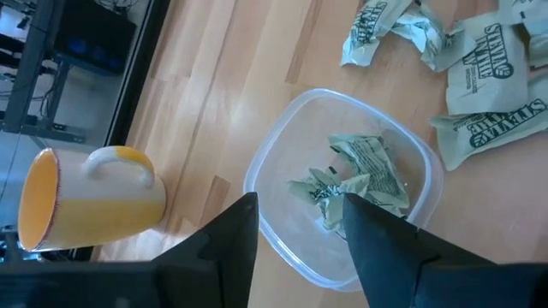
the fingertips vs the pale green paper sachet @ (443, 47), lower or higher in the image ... lower
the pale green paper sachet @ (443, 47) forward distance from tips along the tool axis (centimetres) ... 6.6
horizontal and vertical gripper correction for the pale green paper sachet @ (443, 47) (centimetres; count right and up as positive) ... +8.2, +6.0
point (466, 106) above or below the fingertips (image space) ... above
